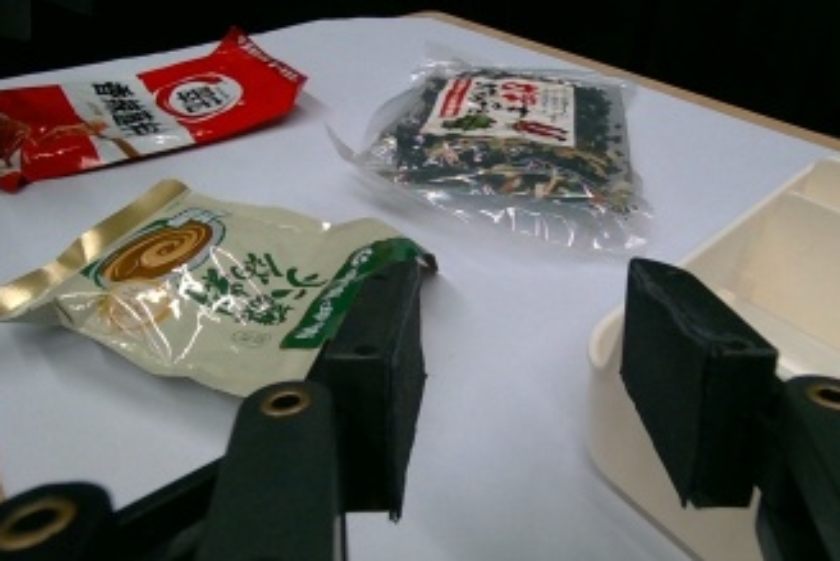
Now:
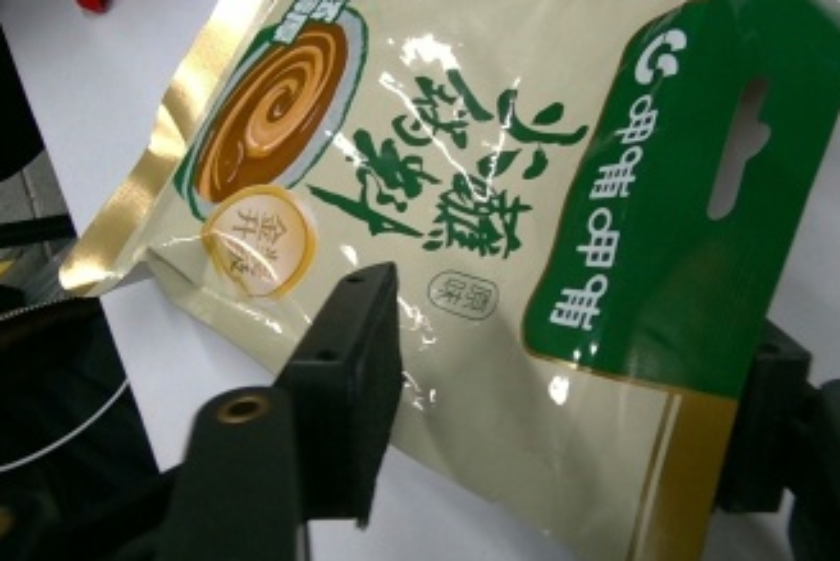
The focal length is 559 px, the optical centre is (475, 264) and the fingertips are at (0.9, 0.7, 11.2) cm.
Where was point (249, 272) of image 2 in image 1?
[126, 316]
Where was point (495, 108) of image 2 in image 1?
[285, 273]
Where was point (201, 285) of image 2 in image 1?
[79, 326]
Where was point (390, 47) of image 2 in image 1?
[236, 238]
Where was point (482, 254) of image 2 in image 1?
[265, 325]
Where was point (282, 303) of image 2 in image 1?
[143, 332]
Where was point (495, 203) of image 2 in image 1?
[276, 307]
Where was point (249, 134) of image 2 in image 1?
[144, 257]
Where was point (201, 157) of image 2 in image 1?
[107, 262]
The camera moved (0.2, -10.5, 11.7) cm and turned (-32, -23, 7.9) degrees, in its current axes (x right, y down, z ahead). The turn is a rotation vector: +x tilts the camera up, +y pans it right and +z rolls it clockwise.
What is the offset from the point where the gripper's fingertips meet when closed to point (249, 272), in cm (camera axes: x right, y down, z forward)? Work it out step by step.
Match in image 1: (126, 316)
Lens distortion: small
Without the rotation = (126, 316) rotated by (32, 23, -7.9) degrees = (362, 29)
Parallax in y = 29 − 272 = -243 px
Pixels from centre = 29 − 264 = -235 px
Depth = (focal length × move down − pixels from centre × move ahead) ÷ parallax = (559 × (-10.5) − (-235) × 11.7) ÷ (-243) = (-5869.5 − (-2749.5)) ÷ (-243) = -3120 ÷ (-243) = 12.8 cm
Right of the camera = (x − centre x) × depth ÷ focal length = (249 − 475) × 12.8 ÷ 559 = -5.2 cm
Down from the camera = (y − centre y) × depth ÷ focal length = (272 − 264) × 12.8 ÷ 559 = 0.2 cm
From the fingertips = (right, down, depth) − fingertips = (-5.2, 0.2, 12.8) − (0.9, 0.7, 11.2) = (-6.1, -0.5, 1.6) cm
Between the fingers? no
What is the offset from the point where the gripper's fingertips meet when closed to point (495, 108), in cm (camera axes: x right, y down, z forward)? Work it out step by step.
Match in image 1: (285, 273)
Lens distortion: small
Without the rotation = (285, 273) rotated by (32, 23, -7.9) degrees = (491, -52)
Parallax in y = -52 − 108 = -160 px
Pixels from centre = -52 − 264 = -316 px
Depth = (focal length × move down − pixels from centre × move ahead) ÷ parallax = (559 × (-10.5) − (-316) × 11.7) ÷ (-160) = (-5869.5 − (-3697.2)) ÷ (-160) = -2172.3 ÷ (-160) = 13.6 cm
Right of the camera = (x − centre x) × depth ÷ focal length = (495 − 475) × 13.6 ÷ 559 = 0.5 cm
Down from the camera = (y − centre y) × depth ÷ focal length = (108 − 264) × 13.6 ÷ 559 = -3.8 cm
From the fingertips = (right, down, depth) − fingertips = (0.5, -3.8, 13.6) − (0.9, 0.7, 11.2) = (-0.4, -4.5, 2.4) cm
Between the fingers? no
